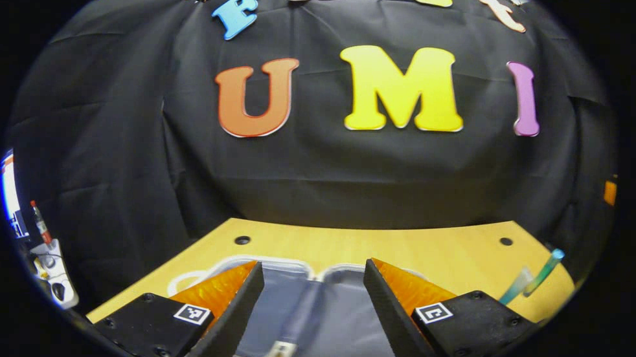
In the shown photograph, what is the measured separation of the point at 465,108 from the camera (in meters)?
0.432

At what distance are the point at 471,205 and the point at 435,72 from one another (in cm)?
45.9

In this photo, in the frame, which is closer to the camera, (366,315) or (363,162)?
(366,315)

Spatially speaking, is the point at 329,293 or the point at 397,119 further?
the point at 397,119

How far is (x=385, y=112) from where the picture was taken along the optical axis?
0.494 metres

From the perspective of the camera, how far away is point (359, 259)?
45.6cm

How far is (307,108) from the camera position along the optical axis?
54.1 cm

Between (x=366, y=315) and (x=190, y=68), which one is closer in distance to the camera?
(x=366, y=315)

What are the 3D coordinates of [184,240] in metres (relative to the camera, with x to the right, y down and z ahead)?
(-0.538, 0.286, 0.671)

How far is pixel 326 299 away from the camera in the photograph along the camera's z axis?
292mm

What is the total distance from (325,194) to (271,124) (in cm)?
28.1

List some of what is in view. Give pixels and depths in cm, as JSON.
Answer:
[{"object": "suitcase", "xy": [320, 322], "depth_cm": 24.4}, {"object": "wooden table", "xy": [456, 251], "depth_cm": 42.5}]

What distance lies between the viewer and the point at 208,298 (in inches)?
3.19

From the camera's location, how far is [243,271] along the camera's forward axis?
0.399 feet

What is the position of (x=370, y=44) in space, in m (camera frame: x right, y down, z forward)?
(0.149, -0.430, 0.452)

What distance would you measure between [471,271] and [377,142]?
17.84 inches

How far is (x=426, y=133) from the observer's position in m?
0.479

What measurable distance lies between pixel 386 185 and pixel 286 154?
0.984 ft
